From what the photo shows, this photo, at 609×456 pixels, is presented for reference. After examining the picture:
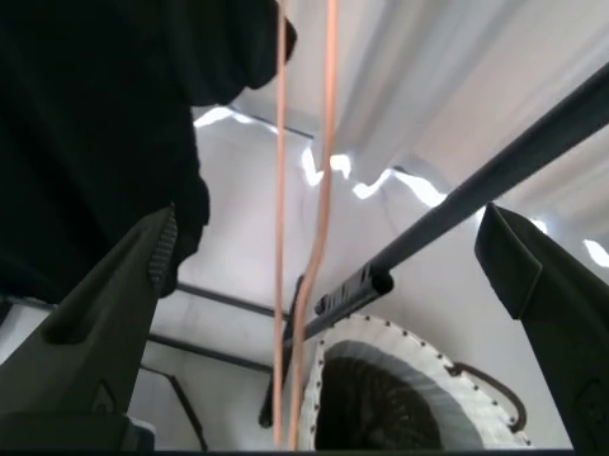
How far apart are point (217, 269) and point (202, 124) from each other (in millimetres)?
466

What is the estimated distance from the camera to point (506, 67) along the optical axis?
880 mm

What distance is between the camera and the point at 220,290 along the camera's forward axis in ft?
3.68

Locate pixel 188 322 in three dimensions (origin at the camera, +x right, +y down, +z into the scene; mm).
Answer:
(-308, 250, 1079)

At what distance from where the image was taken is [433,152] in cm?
122.3

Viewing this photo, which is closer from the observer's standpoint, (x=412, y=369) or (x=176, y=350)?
(x=412, y=369)

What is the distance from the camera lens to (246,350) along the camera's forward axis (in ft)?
3.55

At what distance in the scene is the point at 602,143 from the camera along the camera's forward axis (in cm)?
97.9

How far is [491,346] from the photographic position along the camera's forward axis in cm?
123.7

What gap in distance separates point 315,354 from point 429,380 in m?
0.27

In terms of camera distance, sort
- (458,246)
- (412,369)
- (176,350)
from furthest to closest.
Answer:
(458,246)
(176,350)
(412,369)

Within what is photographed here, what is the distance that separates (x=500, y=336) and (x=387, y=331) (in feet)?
2.29

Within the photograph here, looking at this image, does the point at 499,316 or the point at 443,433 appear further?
the point at 499,316

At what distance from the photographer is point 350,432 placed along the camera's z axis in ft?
3.38

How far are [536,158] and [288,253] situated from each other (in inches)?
38.89

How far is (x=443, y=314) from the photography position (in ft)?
4.08

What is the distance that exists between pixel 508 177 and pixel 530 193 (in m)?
1.12

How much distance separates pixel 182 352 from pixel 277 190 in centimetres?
53.1

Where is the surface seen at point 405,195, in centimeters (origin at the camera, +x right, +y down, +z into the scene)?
(33.1, -10.7, 135.8)

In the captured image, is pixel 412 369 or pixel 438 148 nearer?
pixel 412 369

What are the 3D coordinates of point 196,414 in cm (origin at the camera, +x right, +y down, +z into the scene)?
(-27.0, 46.6, 101.1)

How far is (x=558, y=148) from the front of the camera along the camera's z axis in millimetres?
216

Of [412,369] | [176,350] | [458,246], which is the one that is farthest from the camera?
[458,246]
